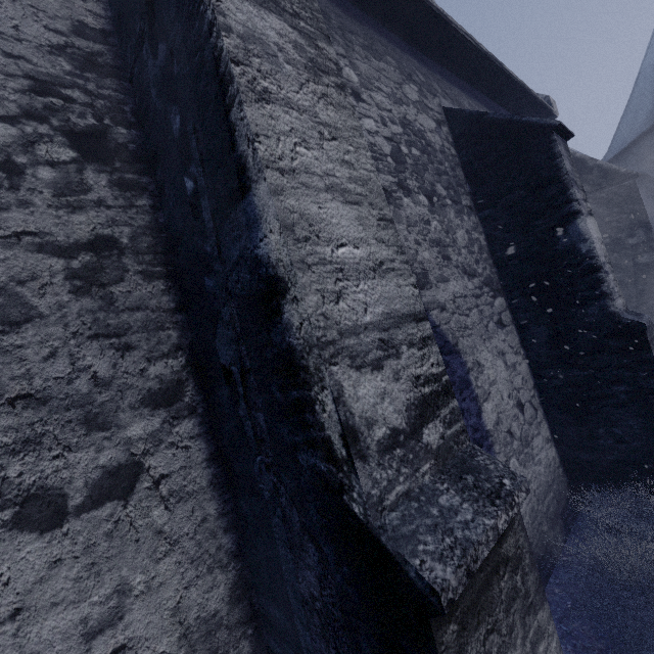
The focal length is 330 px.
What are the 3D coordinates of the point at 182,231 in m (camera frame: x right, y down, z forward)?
(-0.74, -0.49, 1.67)

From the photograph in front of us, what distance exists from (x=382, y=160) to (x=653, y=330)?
376 cm

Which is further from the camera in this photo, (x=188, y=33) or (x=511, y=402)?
(x=511, y=402)

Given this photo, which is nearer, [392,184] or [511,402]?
[392,184]

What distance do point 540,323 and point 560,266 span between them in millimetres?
759

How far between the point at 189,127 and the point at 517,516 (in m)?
2.04

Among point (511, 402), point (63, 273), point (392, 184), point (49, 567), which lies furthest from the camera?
point (511, 402)

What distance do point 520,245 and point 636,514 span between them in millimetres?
3330

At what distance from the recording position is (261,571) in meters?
1.57

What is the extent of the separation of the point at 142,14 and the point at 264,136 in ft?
4.05

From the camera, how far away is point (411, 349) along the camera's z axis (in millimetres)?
1250

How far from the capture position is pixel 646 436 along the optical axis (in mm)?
3715

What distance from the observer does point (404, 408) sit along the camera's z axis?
113 cm

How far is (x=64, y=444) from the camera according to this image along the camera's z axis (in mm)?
1361

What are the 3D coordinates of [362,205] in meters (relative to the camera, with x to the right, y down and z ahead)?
(0.14, -0.49, 1.33)

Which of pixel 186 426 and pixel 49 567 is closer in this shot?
pixel 49 567

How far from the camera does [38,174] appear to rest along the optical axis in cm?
154

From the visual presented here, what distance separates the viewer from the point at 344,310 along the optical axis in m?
1.10

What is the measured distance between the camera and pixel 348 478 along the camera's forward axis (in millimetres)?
967

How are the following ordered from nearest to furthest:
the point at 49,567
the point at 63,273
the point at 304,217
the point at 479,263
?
the point at 304,217
the point at 49,567
the point at 63,273
the point at 479,263

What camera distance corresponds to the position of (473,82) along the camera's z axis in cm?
588

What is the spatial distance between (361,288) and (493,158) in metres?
4.44

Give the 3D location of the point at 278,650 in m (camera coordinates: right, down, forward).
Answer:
(-0.23, 1.55, 1.56)
